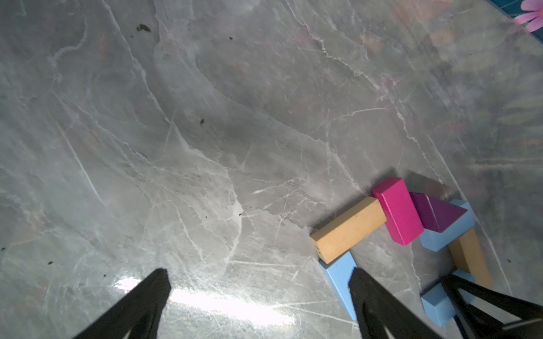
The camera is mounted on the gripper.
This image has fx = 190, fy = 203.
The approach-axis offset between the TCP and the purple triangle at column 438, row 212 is 8.5 cm.
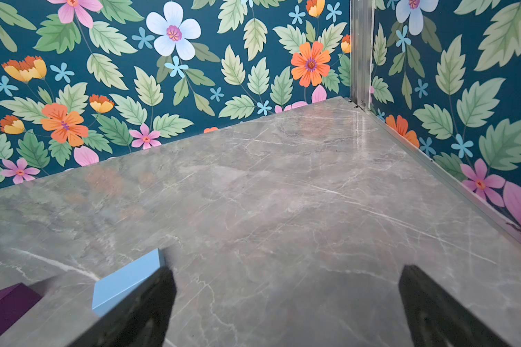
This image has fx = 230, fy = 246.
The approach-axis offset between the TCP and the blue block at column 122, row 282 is 8.6 cm.
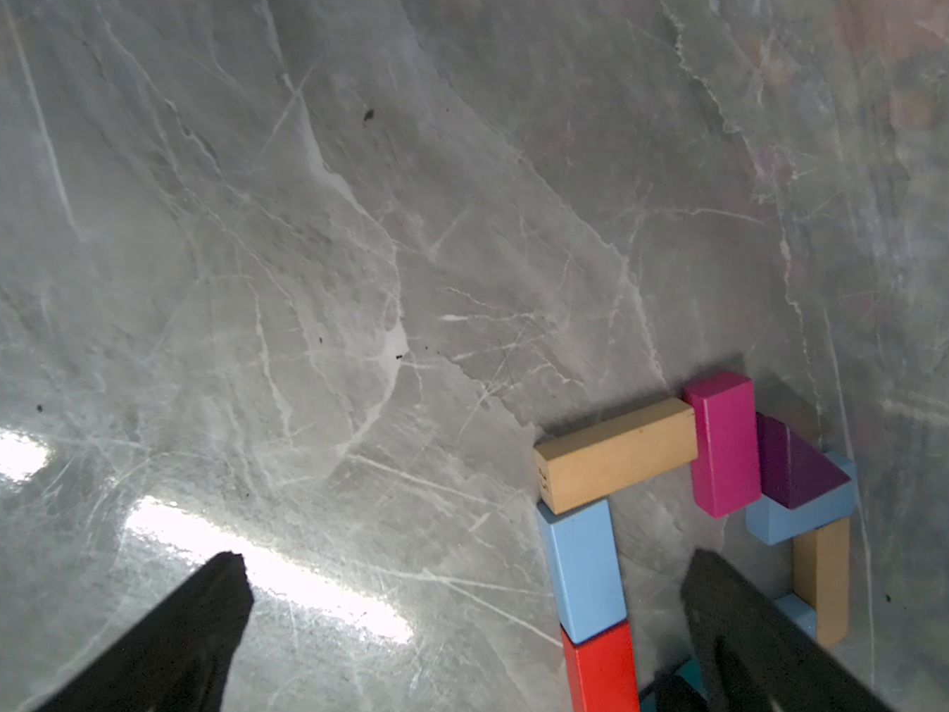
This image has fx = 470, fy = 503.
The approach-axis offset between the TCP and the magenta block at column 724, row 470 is 10.6 cm.
